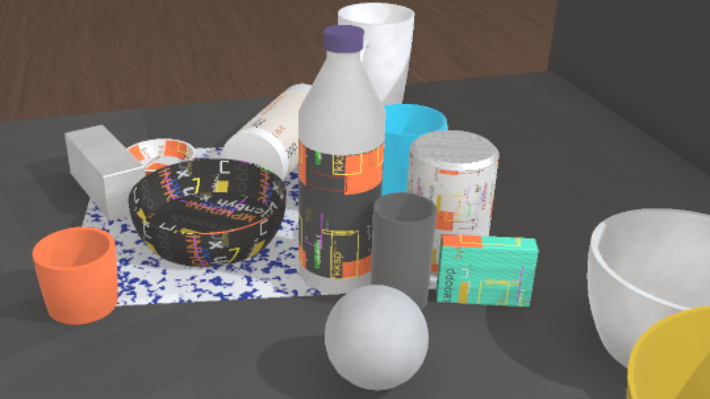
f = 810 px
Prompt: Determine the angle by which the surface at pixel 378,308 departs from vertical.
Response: approx. 70°

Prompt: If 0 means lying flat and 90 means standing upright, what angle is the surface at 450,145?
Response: approx. 0°

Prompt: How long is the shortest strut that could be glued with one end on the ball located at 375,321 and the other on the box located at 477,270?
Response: approx. 2.8 in

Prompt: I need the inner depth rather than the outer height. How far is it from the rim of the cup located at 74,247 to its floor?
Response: approx. 1.9 in

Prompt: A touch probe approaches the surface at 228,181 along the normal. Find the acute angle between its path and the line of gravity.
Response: approx. 74°

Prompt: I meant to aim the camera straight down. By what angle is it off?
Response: approx. 61°

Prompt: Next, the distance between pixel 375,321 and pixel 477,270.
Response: approx. 5.8 in

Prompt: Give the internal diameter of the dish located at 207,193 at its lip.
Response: approx. 5.6 in

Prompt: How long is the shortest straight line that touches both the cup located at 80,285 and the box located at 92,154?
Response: approx. 4.0 in

